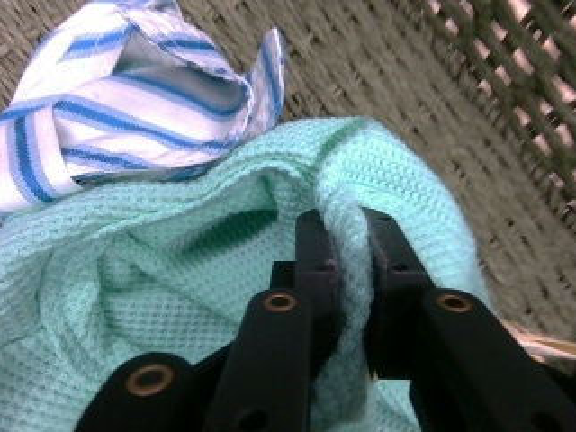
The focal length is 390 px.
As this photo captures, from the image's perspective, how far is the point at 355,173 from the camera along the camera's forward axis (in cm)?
9.6

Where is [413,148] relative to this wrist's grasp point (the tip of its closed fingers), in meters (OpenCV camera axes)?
(0.030, -0.032, 0.026)

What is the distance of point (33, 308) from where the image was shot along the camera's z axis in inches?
3.81

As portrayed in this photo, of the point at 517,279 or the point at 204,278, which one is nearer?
the point at 204,278

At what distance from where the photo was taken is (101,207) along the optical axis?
0.09 m

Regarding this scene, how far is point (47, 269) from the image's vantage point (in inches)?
3.73

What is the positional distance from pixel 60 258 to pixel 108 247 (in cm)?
1.1

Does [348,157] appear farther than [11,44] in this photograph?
No

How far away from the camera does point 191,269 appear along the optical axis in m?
0.10

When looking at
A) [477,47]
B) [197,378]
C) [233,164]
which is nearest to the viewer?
[197,378]

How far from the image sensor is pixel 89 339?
0.327 ft

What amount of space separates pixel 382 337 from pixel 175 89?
7.4cm

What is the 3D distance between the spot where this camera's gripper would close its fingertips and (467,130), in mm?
70

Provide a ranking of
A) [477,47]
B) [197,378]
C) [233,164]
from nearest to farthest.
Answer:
[197,378]
[233,164]
[477,47]

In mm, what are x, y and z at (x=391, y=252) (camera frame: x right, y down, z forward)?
(22, 8, 81)

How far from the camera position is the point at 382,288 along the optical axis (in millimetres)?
75

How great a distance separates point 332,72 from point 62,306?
0.11m

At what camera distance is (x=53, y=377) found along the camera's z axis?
98 mm

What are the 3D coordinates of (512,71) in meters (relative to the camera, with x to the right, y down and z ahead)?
(0.074, -0.048, 0.124)

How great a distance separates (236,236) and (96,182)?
3.5cm

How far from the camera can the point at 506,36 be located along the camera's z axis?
11.7cm

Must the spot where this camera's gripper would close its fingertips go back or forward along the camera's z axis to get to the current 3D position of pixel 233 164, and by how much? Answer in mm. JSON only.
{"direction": "back", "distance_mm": 20}

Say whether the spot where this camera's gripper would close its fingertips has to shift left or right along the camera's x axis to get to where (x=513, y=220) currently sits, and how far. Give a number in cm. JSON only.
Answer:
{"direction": "right", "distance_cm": 6.8}

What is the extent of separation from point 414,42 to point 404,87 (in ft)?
0.06

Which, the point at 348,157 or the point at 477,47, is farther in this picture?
the point at 477,47

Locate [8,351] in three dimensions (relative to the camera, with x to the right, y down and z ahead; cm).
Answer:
(-6.7, 3.3, 9.6)
